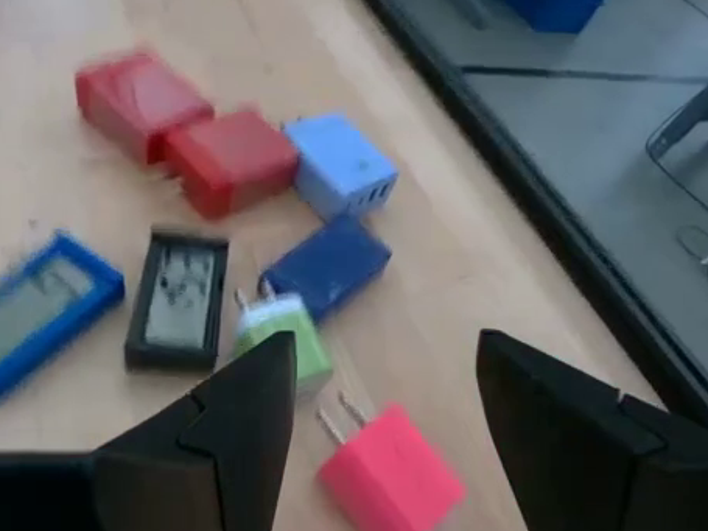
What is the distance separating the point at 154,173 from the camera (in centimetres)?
25.4

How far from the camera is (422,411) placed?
22.2cm

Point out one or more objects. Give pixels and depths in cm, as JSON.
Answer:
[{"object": "pink-red plug", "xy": [391, 472], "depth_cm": 16.8}]

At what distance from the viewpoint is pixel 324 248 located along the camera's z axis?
238mm

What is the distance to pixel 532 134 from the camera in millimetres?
2147

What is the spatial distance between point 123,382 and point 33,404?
0.03 metres

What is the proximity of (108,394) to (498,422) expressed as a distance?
0.15 m

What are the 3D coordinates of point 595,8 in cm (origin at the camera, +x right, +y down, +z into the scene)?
(140.3, -149.8, 296.3)

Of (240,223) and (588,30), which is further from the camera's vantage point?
(588,30)

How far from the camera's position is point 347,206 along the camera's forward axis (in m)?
0.26

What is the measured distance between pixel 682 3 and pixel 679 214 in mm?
3096

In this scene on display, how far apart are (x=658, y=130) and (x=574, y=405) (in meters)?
2.92

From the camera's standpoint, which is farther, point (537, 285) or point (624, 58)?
point (624, 58)

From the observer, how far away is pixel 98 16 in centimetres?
32.3

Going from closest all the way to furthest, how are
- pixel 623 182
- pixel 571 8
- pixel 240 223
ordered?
1. pixel 240 223
2. pixel 623 182
3. pixel 571 8

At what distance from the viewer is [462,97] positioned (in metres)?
0.37

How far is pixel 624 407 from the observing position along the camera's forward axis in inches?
2.78

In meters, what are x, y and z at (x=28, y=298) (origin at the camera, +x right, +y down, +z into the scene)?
(-0.123, 0.012, 0.185)
